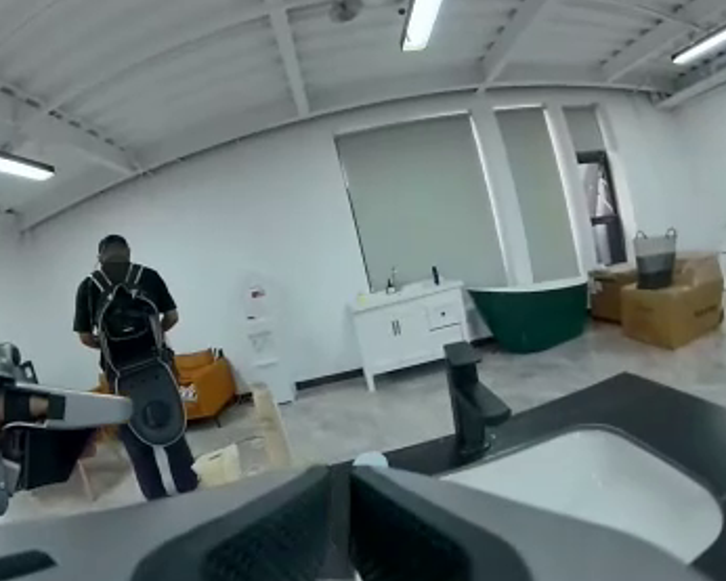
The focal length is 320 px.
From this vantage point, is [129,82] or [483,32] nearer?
[129,82]

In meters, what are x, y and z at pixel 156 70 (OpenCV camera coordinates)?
(-1.465, -1.639, 1.790)

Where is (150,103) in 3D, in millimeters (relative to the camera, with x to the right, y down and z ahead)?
(-1751, -1607, 2135)

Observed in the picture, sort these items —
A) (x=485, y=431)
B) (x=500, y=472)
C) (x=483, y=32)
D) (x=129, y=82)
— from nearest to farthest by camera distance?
(x=500, y=472)
(x=485, y=431)
(x=129, y=82)
(x=483, y=32)

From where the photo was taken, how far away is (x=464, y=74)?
2.88 m

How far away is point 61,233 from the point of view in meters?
2.88

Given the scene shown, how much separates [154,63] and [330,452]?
9.655 feet

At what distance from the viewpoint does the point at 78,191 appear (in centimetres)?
275.5

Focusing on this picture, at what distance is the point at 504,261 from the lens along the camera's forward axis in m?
3.31

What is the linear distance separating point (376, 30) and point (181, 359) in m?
3.48

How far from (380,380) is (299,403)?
800 mm

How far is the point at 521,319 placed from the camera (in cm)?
267.0

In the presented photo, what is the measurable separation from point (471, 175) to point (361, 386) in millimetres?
2474

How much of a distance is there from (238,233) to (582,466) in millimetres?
3224

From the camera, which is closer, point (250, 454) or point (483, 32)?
point (250, 454)

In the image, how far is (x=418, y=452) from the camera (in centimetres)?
51.0

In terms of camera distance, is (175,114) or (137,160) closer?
(175,114)

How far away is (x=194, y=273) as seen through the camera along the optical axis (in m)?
3.03

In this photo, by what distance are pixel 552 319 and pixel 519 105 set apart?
2415 millimetres

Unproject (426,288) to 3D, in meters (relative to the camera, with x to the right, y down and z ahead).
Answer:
(0.586, -0.022, 2.870)

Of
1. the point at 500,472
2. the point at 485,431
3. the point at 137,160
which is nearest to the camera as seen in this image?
the point at 500,472

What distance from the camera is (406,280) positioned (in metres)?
3.22

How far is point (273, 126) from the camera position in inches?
120.04
